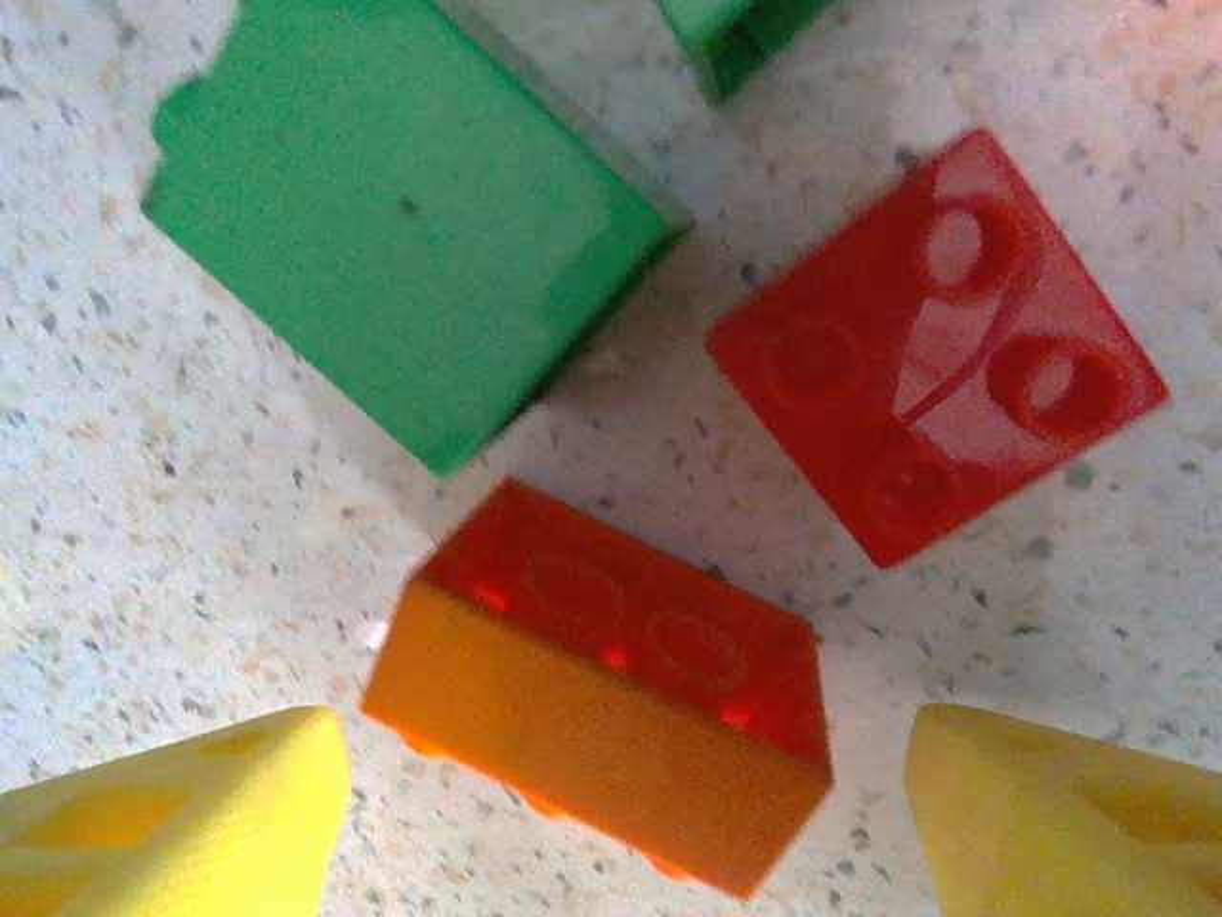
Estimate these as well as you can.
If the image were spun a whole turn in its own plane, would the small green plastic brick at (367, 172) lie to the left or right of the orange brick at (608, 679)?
Left
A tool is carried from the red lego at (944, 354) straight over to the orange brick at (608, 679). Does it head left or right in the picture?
Left
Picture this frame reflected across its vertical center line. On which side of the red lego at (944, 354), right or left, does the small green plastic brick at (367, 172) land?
Right
